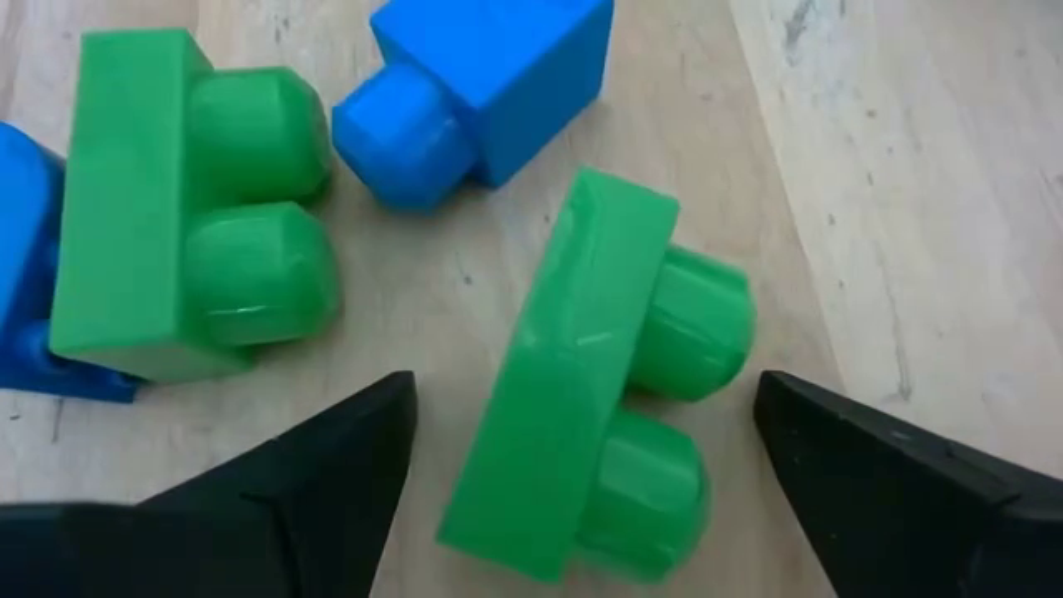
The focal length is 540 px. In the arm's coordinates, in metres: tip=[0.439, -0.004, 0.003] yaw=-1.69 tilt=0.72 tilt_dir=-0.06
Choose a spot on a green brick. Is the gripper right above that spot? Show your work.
Green brick: at (573, 391)
Where the gripper would land: (586, 395)
Gap right in the image ≈ -0.002 m
Gap up in the image ≈ -0.006 m
Image right, in the arm's axes = (cos(yaw), sin(yaw)) = (cos(-1.69), sin(-1.69)) = (-0.119, -0.993)
Image up, in the arm's axes = (-sin(yaw), cos(yaw)) = (0.993, -0.119)
Move = gap right * image right + gap up * image up = -0.002 * (-0.119, -0.993) + (-0.006) * (0.993, -0.119) = (-0.006, 0.003) m
New position = tip + move = (0.439, -0.004) + (-0.006, 0.003) = (0.433, -0.001) m
Length of the move = sqrt((-0.006)^2 + 0.003^2) = 0.007 m
Lined up (within 0.02 m)? 0.007 < 0.02, so yes
